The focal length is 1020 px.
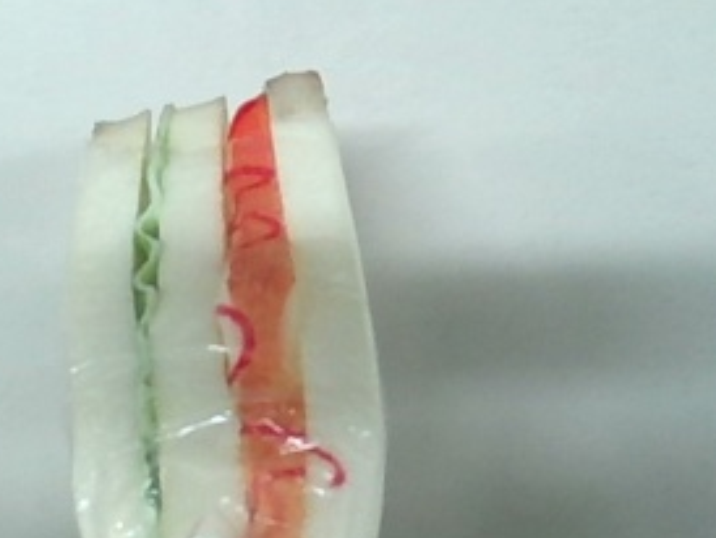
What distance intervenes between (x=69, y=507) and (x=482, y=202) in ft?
0.460

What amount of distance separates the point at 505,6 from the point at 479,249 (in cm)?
6.1

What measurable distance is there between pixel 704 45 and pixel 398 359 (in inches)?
4.35

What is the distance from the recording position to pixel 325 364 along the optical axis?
0.504 feet

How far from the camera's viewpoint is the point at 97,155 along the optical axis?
18.5 cm

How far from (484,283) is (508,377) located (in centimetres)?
2.7

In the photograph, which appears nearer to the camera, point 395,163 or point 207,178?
point 207,178

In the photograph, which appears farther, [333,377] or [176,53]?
[176,53]

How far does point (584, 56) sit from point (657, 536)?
135 mm

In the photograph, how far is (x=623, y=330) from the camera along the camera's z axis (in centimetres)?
27.6

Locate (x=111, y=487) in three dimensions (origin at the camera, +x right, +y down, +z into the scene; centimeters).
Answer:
(-3.7, 3.3, 14.9)

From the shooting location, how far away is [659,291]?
275mm

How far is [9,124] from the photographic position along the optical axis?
255 millimetres

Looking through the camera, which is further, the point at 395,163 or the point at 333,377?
the point at 395,163

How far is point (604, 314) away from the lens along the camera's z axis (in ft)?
0.901

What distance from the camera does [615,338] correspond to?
0.276 m

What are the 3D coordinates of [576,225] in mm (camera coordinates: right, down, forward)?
(57, -11, 270)

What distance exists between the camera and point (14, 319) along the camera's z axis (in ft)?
0.867

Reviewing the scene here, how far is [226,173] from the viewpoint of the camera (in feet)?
0.573

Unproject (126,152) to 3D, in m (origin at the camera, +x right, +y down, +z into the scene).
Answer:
(-0.042, -0.021, 0.184)

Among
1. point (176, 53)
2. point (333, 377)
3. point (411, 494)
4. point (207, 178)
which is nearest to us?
point (333, 377)

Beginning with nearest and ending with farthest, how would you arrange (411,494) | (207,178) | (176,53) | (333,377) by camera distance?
(333,377)
(207,178)
(176,53)
(411,494)
